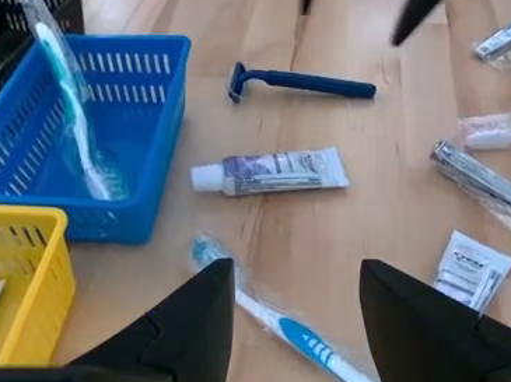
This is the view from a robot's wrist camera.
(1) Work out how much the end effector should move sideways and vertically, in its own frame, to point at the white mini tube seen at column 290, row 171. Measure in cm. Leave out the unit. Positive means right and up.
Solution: (1.0, -2.5)
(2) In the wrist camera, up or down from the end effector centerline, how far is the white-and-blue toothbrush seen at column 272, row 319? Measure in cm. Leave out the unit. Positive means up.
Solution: -8.3
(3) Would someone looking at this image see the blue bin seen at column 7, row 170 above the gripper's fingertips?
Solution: yes
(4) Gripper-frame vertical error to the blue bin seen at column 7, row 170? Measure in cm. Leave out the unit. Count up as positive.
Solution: -2.1
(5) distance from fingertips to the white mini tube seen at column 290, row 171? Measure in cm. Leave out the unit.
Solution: 18.8
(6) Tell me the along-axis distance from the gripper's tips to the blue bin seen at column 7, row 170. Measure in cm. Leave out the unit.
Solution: 17.5
